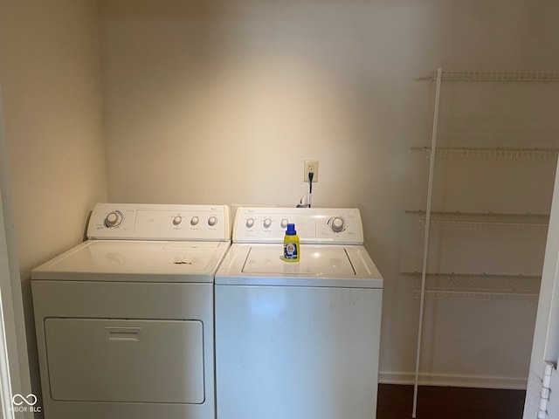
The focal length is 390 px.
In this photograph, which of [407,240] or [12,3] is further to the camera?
[407,240]

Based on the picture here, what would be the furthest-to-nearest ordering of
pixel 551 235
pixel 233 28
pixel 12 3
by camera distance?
pixel 233 28, pixel 12 3, pixel 551 235

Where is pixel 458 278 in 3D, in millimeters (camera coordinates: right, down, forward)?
(971, 377, 2141)

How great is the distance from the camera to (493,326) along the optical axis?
7.26ft

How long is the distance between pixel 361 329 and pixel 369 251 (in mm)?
801

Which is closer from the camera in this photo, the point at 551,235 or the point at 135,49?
the point at 551,235

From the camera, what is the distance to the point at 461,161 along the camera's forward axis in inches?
81.4

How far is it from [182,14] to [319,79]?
2.52 ft

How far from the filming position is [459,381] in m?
2.26

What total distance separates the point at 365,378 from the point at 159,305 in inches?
31.8

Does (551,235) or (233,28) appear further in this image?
(233,28)

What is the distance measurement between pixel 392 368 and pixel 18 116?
2.21 meters

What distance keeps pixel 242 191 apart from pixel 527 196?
1507 millimetres

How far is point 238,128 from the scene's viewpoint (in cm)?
209

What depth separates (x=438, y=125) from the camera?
6.72ft

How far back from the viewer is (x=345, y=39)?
6.55ft

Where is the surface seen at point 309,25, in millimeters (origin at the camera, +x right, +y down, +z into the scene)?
(152, -930, 1992)

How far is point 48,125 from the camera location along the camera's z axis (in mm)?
1624

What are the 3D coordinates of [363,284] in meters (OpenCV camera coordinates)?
(0.30, 0.27, 1.41)

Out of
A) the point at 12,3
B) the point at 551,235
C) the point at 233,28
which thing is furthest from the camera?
the point at 233,28

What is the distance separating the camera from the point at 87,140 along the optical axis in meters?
1.94

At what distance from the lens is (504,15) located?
76.3 inches

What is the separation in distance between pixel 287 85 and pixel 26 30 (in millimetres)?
1144
